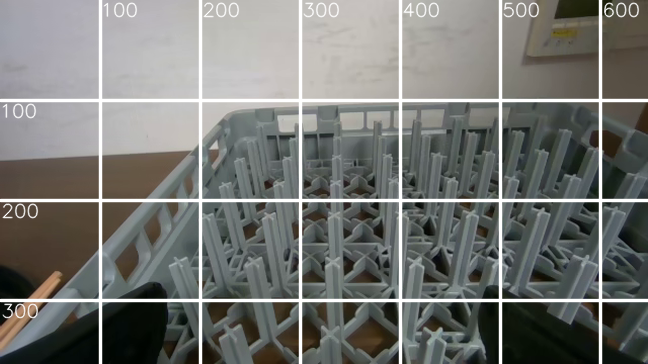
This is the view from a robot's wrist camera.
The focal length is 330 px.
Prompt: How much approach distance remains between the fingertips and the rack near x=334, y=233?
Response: 15.6 cm

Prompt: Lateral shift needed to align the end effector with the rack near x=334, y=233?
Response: 1.0 cm right

